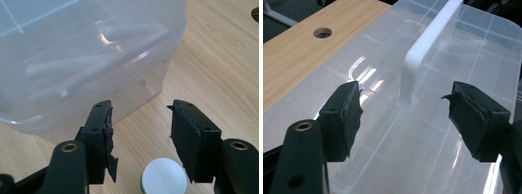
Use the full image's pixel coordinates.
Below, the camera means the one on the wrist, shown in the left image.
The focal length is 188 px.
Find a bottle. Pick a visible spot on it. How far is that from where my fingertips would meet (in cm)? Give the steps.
Where the fingertips would meet: pixel (141, 112), depth ≈ 11.2 cm
Bottle: pixel (164, 179), depth ≈ 16.8 cm
Ahead = object depth − fingertip depth = 16.8 − 11.2 = 5.6 cm
Right of the fingertips ≈ 2.5 cm
Down from the fingertips ≈ 6.3 cm
Straight-line distance = √(ahead² + right² + down²) = √(5.6² + 2.5² + 6.3²) = 8.8 cm
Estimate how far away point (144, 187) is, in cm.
16.5
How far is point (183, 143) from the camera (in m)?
0.087
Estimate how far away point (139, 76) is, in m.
0.189
